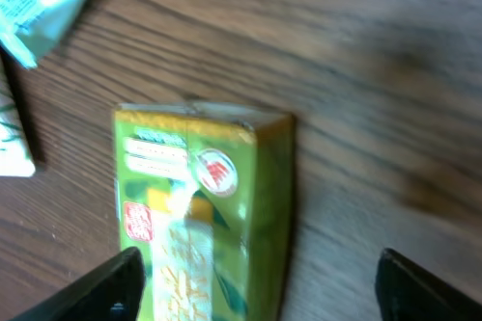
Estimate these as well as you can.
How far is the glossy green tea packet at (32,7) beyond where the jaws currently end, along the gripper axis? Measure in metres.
0.08 m.

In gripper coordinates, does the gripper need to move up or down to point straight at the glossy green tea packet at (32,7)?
Up.

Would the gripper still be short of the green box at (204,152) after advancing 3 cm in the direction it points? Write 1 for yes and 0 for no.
0

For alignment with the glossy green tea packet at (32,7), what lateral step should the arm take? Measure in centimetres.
10 cm to the left.

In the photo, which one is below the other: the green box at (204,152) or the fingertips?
The fingertips.

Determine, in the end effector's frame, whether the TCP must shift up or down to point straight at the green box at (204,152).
Up.

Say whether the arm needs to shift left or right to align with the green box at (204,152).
Left.

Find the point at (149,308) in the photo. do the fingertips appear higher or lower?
Higher.

